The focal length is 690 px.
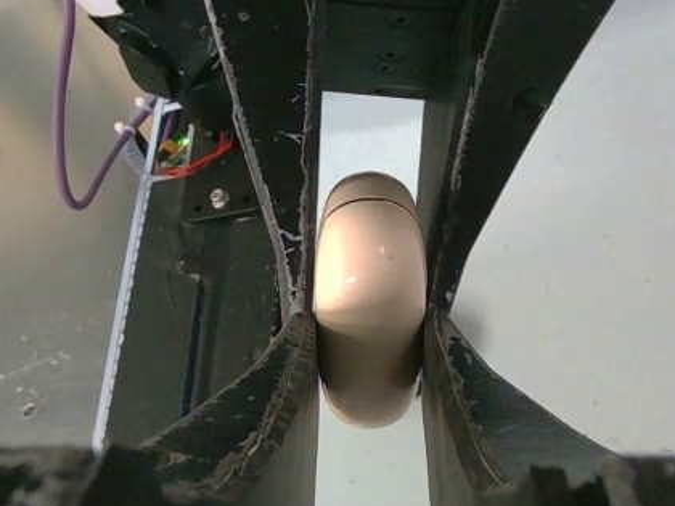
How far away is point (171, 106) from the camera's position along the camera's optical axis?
0.590 m

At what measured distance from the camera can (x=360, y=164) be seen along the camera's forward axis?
1.610ft

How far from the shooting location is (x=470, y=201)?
0.149 m

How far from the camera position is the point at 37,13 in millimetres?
735

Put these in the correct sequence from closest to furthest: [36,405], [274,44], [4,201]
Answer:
1. [274,44]
2. [36,405]
3. [4,201]

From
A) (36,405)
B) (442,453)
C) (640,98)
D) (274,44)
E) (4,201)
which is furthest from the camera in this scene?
(4,201)

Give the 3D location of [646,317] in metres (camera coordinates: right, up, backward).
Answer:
(0.171, -0.035, -0.371)

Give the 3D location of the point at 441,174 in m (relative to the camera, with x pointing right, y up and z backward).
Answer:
(0.023, 0.017, -0.150)

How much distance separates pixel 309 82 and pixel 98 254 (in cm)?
44.6

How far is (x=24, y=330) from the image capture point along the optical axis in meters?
0.536

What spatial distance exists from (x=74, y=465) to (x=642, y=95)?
1.518 feet

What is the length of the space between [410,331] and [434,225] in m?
0.030

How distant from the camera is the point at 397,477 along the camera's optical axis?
0.385 meters

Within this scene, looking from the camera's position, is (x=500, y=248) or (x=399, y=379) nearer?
(x=399, y=379)

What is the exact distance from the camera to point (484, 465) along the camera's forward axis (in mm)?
70

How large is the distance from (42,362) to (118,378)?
2.89 inches

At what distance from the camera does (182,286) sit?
0.495 m

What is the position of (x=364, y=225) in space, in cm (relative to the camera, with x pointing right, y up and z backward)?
(0.5, 0.5, -13.5)

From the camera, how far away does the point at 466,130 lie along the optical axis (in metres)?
0.138

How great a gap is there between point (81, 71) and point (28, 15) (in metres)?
0.142

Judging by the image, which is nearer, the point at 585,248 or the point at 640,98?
the point at 585,248

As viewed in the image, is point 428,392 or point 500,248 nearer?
point 428,392
